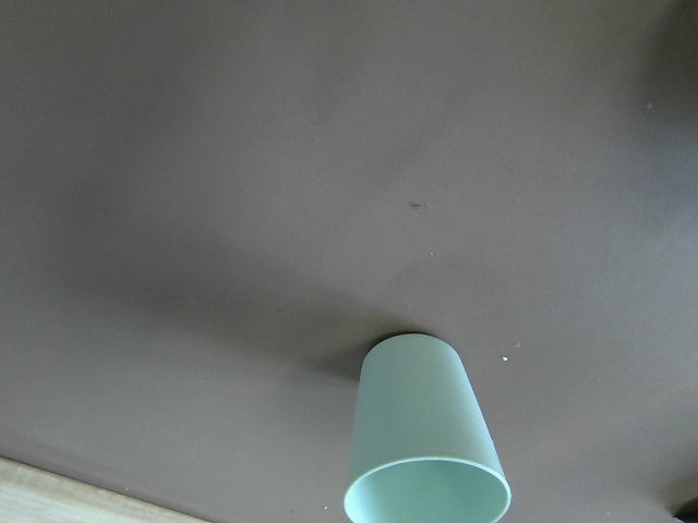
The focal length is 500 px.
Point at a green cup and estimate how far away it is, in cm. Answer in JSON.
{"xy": [398, 452], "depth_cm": 19.7}
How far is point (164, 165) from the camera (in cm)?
20.4
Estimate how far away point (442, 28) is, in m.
0.171
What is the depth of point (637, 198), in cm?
21.5
